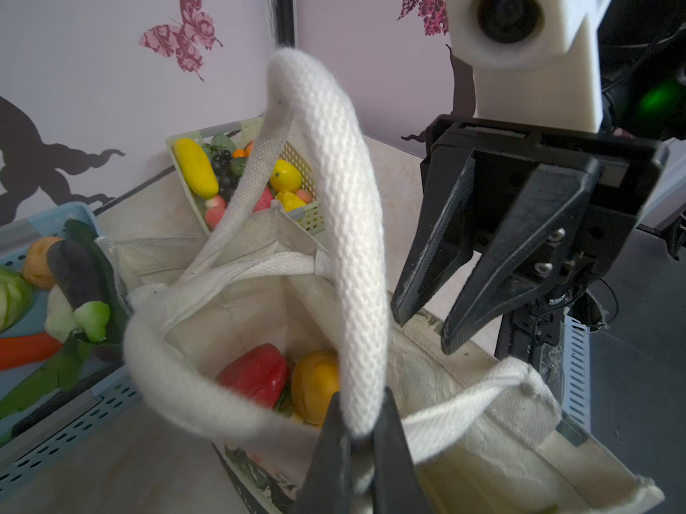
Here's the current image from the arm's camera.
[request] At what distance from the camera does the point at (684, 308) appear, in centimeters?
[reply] roughly 48.6 cm
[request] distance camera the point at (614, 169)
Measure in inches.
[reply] roughly 4.3 in
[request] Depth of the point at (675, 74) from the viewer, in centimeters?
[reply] roughly 15.0 cm
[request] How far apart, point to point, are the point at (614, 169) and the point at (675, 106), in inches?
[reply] roughly 4.4 in
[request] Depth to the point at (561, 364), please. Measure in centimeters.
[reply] roughly 41.6 cm
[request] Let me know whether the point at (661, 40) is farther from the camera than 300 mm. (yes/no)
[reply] no
